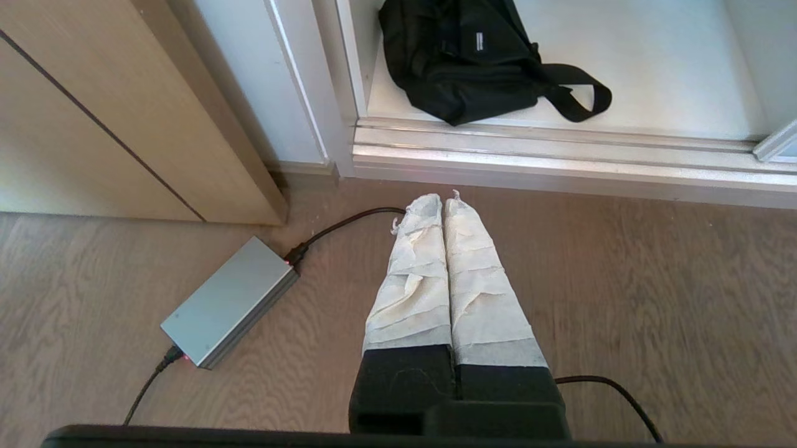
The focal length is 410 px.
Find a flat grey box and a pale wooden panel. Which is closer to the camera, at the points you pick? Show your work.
Flat grey box: pixel (227, 302), depth ≈ 68.5 cm
Pale wooden panel: pixel (125, 125), depth ≈ 50.6 cm
Comparison: 50.6 < 68.5
Closer to the camera: pale wooden panel
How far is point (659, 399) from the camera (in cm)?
65.3
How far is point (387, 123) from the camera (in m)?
0.81
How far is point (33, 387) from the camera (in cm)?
69.6
